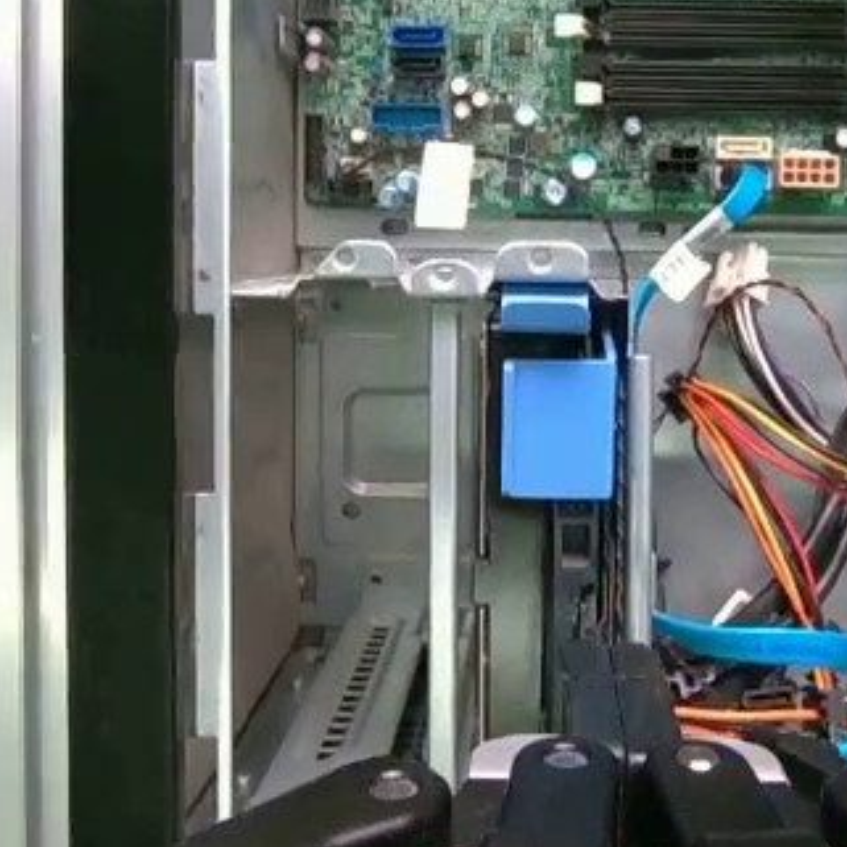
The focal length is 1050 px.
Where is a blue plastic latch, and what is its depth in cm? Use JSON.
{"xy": [558, 402], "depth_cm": 19.5}
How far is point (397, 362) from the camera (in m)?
0.349
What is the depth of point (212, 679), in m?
0.186
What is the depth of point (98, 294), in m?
0.178
